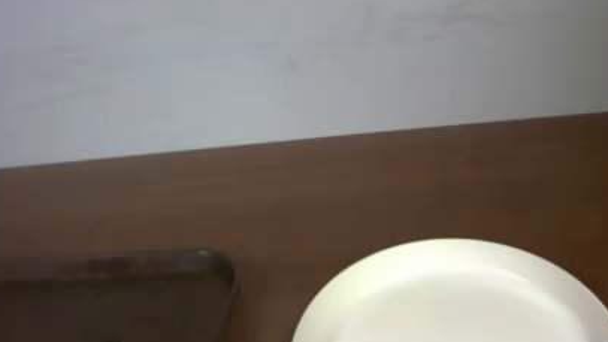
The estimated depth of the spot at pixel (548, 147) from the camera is 52.1 cm.
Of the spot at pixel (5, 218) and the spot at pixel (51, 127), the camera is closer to the spot at pixel (5, 218).
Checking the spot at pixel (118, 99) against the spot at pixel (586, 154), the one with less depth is the spot at pixel (586, 154).
